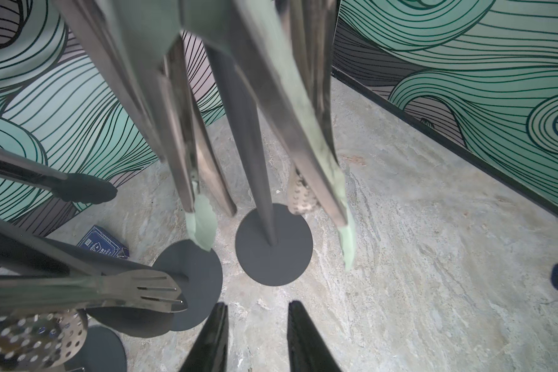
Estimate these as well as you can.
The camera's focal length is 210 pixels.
To be level with the blue box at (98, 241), the gripper must still advance 26.0 centimetres.
The TCP must translate sideways to align with the blue box, by 31.1 centimetres left.
